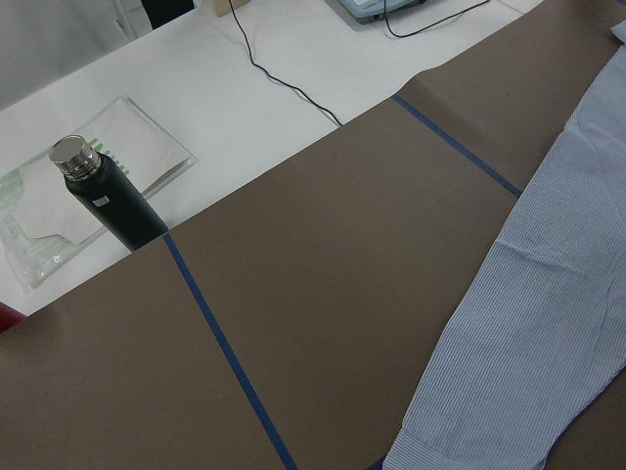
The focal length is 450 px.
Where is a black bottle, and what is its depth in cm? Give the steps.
Location: (94, 178)
Edge pixels: (89, 209), (124, 174)
Size in the image = √((124 − 89)² + (209 − 174)²) = 49 px
Physical size ≈ 6.6 cm
Distance = focal length × physical size ÷ size in the image = 450 × 6.6 ÷ 49 = 60.6 cm
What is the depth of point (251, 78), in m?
0.950
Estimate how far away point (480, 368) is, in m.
0.468
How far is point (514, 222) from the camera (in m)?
0.549
